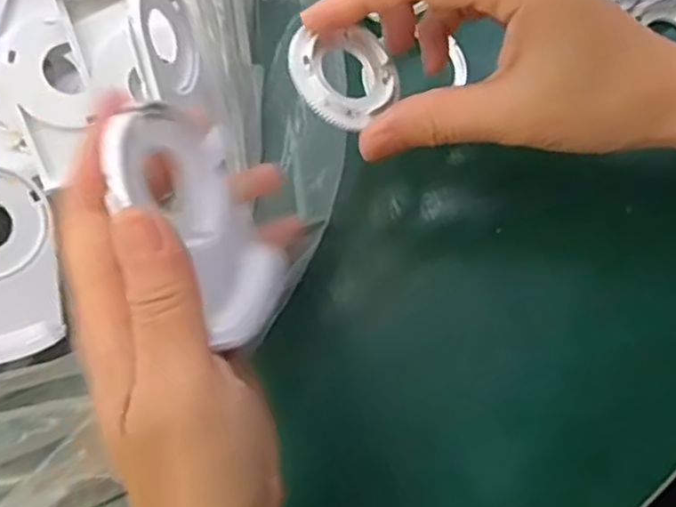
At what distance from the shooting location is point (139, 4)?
0.287 m

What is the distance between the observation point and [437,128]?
0.245 meters

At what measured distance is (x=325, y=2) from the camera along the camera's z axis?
241mm

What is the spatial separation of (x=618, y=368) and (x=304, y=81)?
0.186 m

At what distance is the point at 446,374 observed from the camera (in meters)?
0.328

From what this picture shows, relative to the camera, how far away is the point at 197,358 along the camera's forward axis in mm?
216

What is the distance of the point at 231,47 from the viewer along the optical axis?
33.3 centimetres

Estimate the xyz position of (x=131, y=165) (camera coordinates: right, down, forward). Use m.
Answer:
(-0.061, -0.029, 0.228)

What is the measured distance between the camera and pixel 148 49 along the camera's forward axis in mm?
291

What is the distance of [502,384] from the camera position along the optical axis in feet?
1.053

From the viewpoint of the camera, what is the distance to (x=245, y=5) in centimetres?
33.9

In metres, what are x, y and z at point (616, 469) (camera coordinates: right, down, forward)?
(0.119, 0.089, 0.302)

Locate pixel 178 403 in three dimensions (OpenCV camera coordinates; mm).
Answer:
(-41, 38, 211)
